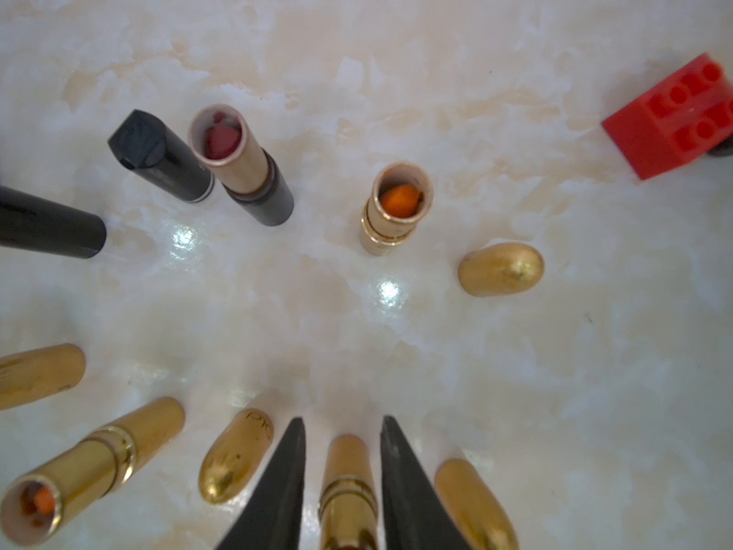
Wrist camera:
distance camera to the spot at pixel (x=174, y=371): 13.2 centimeters
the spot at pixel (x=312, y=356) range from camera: 13.6 centimeters
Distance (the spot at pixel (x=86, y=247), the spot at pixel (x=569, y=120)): 22.9 centimeters
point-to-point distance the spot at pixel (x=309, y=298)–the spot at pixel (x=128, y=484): 10.7 centimeters
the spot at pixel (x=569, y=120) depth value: 15.4 centimeters
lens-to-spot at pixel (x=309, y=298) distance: 13.8 centimeters
